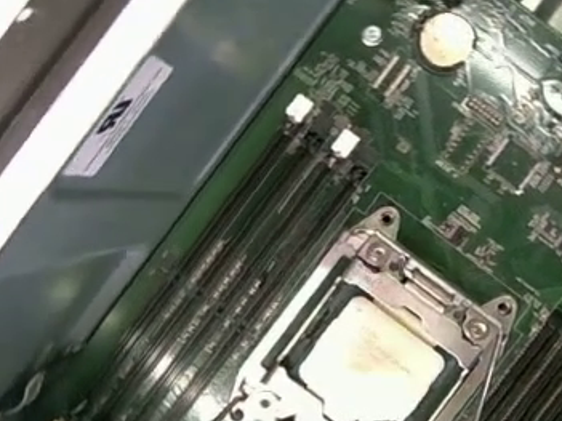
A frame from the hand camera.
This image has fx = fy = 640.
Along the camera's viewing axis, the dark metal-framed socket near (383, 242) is 23.4cm out.
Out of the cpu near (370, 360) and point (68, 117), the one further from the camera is the cpu near (370, 360).
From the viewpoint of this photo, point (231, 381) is 24.4cm away.
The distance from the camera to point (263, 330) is 24.3cm.
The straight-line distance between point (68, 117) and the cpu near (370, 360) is 16.6cm.
